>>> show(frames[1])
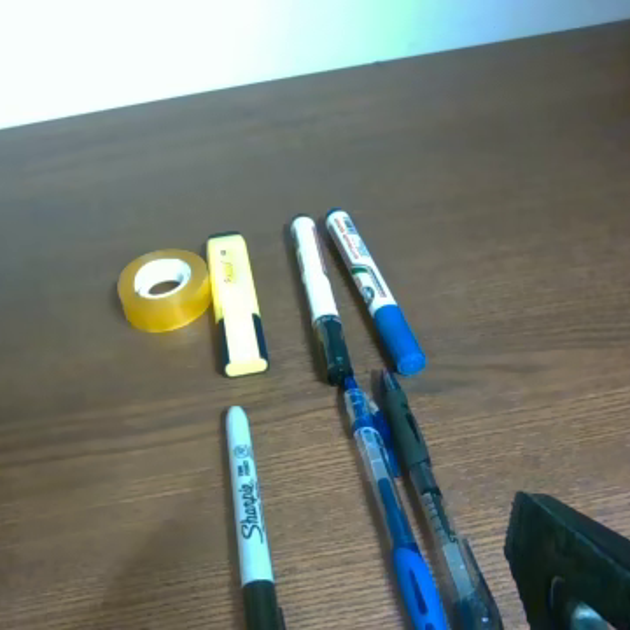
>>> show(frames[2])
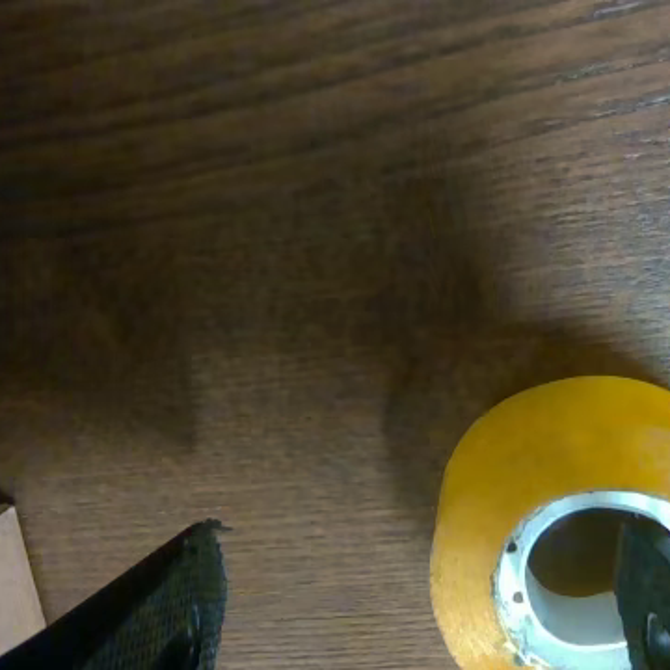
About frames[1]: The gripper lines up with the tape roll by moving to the left.
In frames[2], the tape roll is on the right.
